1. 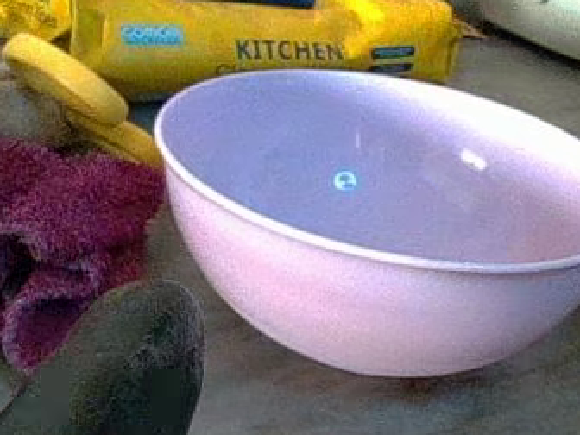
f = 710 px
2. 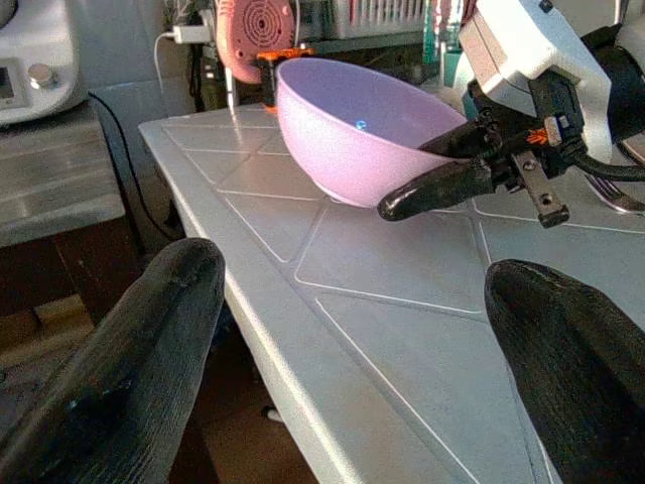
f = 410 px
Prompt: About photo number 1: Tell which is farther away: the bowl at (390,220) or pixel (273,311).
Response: The bowl at (390,220)

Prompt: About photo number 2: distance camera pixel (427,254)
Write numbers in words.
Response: Twenty-three centimetres

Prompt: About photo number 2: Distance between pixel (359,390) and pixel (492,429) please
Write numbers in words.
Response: Five centimetres

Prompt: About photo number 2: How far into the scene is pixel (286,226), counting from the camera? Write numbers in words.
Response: Twenty-eight centimetres

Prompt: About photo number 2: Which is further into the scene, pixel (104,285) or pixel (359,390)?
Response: Pixel (104,285)

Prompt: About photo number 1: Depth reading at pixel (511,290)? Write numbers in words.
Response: Fifteen centimetres

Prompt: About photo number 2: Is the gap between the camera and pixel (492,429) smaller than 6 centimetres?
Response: No

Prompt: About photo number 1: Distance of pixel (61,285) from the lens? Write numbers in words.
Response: Twenty centimetres

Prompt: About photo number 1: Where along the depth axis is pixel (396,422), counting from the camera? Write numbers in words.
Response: Nineteen centimetres

